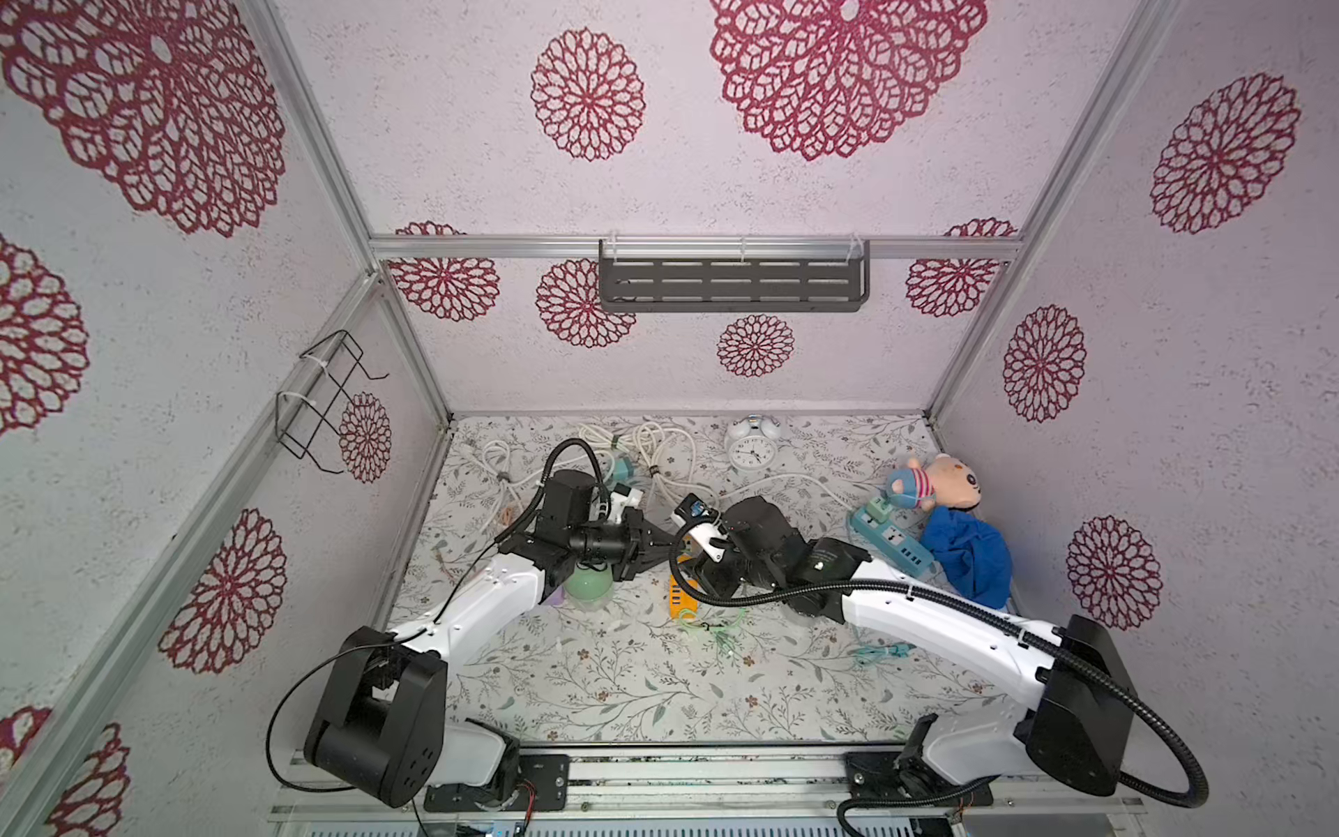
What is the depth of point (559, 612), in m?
0.928
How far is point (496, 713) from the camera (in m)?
0.819
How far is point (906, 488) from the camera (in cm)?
102.5
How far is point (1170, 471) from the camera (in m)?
0.701
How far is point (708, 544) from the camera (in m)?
0.681
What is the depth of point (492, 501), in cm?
106.8
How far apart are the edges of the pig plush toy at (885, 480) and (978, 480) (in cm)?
17.5
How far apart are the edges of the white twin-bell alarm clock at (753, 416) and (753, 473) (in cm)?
13.0
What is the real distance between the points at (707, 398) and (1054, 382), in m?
0.679
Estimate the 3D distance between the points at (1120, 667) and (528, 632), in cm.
78.8
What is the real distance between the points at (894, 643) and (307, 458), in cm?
96.7
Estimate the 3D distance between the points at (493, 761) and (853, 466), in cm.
88.0
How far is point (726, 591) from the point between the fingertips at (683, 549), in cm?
10.4
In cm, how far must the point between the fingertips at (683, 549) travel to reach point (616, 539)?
11.4
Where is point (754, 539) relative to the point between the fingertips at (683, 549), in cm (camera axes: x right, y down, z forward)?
7.6, -4.2, -18.2
